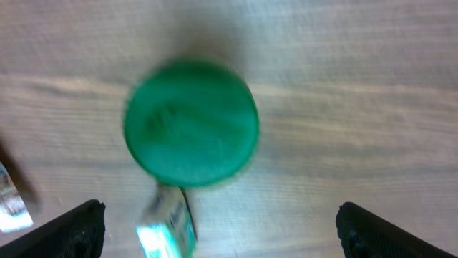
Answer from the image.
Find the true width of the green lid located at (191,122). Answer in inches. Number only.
2.5

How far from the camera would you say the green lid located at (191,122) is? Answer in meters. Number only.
0.107

